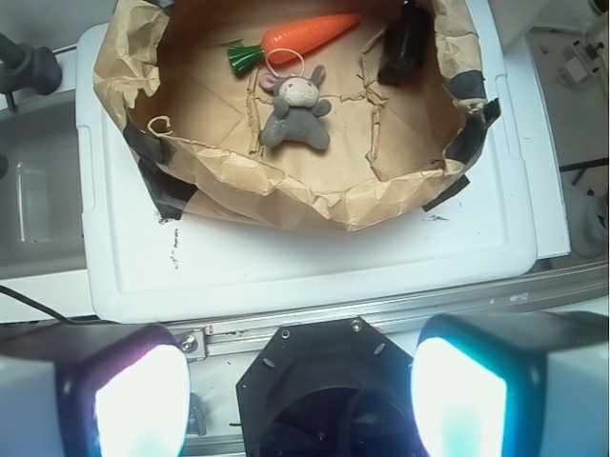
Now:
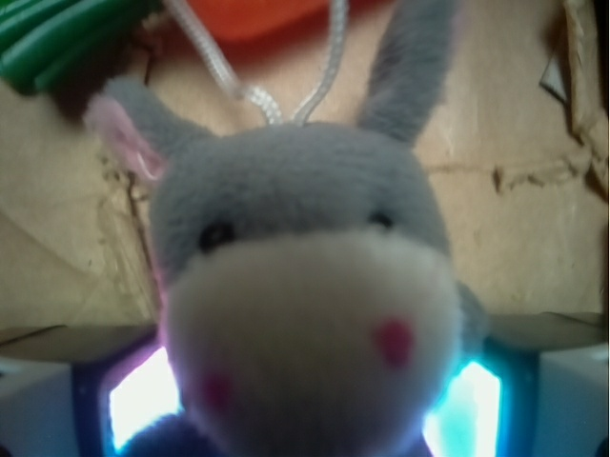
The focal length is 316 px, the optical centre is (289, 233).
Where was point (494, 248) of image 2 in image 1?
[339, 114]
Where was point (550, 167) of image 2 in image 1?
[355, 95]
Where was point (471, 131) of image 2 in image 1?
[335, 88]
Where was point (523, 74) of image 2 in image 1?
[351, 72]
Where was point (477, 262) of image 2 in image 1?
[335, 118]
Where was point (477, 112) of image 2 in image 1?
[337, 83]
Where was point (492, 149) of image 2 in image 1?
[340, 91]
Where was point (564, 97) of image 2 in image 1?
[363, 78]
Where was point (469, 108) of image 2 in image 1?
[335, 82]
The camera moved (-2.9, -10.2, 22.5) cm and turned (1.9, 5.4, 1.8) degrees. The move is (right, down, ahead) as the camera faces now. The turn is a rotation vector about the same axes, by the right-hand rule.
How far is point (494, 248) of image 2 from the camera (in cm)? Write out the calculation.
Match in image 1: (339, 114)
Lens distortion: too large to triangulate
Estimated depth ≈ 6.6 cm
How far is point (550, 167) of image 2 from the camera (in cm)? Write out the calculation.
Match in image 1: (355, 95)
Lens distortion: too large to triangulate
Estimated depth ≈ 6.7 cm
